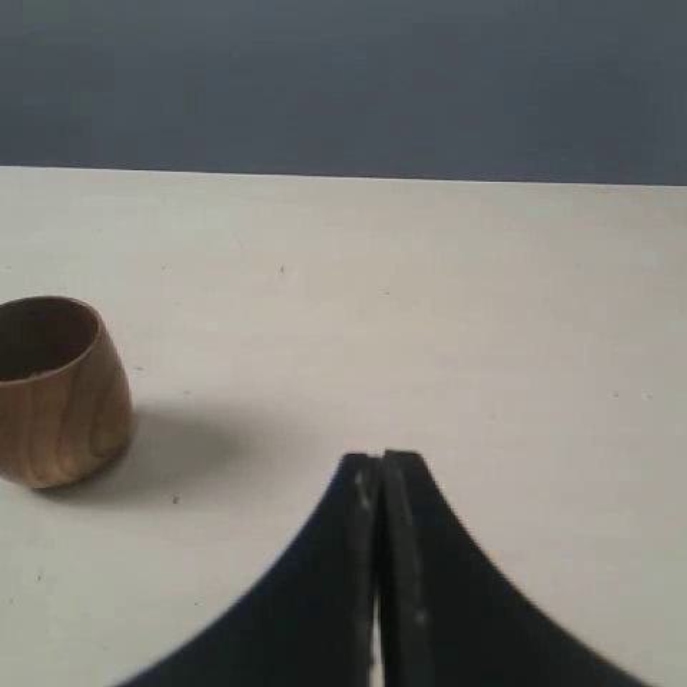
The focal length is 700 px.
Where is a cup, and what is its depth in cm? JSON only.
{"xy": [6, 390], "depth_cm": 30.4}
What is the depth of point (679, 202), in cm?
65.9
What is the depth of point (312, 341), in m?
0.464
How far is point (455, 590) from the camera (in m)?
0.076
